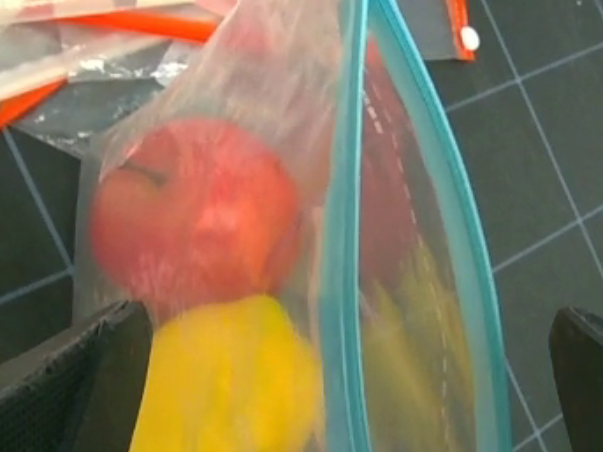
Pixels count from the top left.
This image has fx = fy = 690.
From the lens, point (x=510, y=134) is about 18.3 in away.
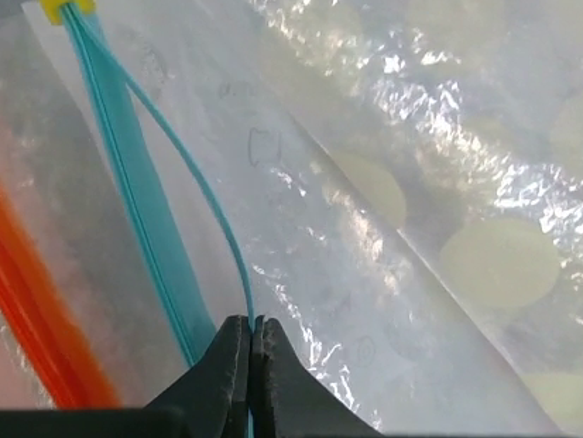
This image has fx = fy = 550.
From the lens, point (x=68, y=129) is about 5.1 in away.
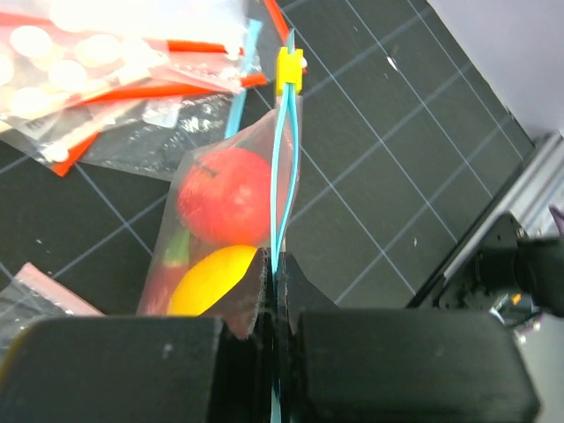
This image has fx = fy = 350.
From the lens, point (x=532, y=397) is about 1.2 in away.
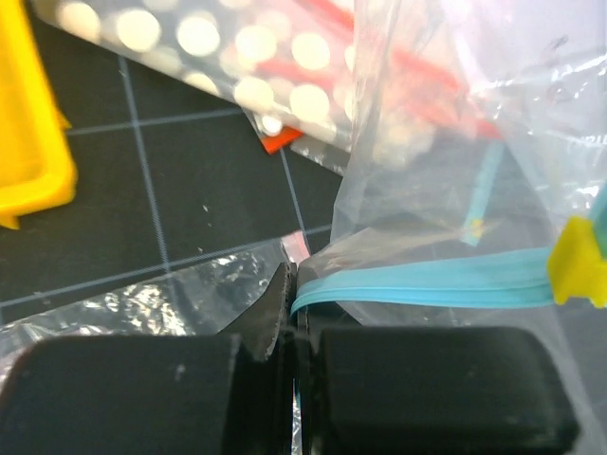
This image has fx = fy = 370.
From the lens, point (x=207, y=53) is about 10.6 in away.
